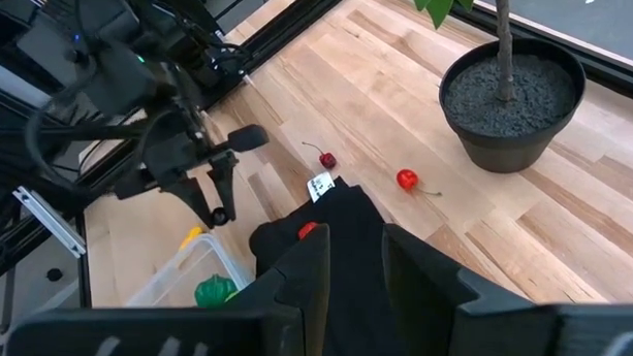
Measured from the camera, the big plant pot near column 513, row 96 is 31.5 cm away.
When the point at column 354, row 93 and the point at column 126, row 66 are compared by camera distance, the farther is the point at column 354, row 93.
How much farther the point at column 502, row 260 is than the point at column 415, row 346 from the camera: 25.0 cm.
